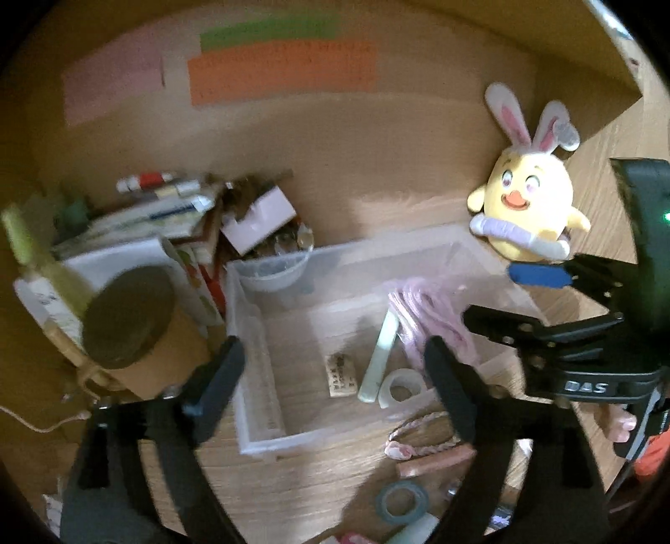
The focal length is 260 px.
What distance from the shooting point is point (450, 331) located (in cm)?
22.7

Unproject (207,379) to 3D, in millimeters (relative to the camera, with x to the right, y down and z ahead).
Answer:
(-44, 38, 76)

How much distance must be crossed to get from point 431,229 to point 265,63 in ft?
0.853

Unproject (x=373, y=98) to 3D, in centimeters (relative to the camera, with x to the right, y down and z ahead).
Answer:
(4.6, -20.6, 25.6)

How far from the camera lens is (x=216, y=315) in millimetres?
258

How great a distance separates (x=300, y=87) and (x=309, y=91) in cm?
1.2

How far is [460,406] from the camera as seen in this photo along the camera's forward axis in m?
0.069

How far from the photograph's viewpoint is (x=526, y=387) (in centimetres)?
8.5

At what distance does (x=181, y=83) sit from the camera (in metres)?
0.180

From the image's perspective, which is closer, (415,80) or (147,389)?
(147,389)

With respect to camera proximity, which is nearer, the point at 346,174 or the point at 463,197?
the point at 346,174

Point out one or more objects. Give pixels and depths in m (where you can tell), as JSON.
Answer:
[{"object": "grey tape roll", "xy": [402, 500]}, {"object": "bin", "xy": [251, 335]}, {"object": "white tape roll", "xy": [400, 387], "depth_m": 0.197}, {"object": "small printed tag", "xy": [341, 375], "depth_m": 0.210}, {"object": "pale green stick", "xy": [383, 356], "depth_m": 0.219}, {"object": "wooden bench", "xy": [302, 481], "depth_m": 0.151}]

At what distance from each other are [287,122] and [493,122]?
0.321 metres

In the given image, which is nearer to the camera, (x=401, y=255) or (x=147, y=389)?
(x=147, y=389)

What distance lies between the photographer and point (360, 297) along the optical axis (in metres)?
0.295

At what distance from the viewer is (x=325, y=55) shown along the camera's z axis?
20.8 cm

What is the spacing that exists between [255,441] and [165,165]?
29.0 centimetres

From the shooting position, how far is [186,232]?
0.167 meters
